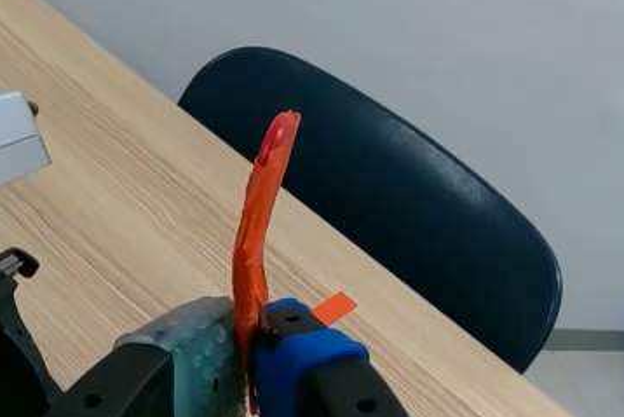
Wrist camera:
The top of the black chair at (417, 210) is 7.0 centimeters above the work surface.
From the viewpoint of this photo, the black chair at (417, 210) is 63.8 centimeters away.
